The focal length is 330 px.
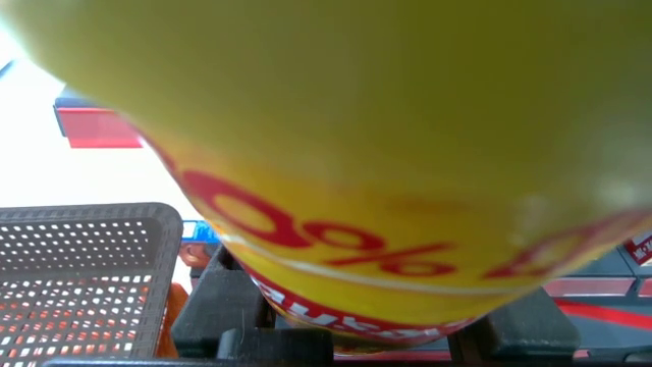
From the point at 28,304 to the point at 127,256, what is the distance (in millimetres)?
98

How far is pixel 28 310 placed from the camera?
30.2 cm

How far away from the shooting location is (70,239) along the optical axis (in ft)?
0.97

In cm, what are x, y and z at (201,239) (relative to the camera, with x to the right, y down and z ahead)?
(-19.9, 8.5, 54.3)

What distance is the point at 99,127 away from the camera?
0.32m

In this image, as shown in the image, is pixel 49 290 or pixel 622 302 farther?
pixel 622 302

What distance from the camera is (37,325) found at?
11.64 inches

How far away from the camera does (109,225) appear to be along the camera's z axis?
0.29 metres

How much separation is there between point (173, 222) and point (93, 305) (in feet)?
0.39

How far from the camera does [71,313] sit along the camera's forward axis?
0.30 meters

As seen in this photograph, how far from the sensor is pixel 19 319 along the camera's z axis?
0.973ft

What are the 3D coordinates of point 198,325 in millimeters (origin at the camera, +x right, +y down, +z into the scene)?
(-27, 30, 71)

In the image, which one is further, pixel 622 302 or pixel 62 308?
pixel 622 302

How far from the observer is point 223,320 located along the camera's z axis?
0.07 meters

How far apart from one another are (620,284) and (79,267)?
0.74m
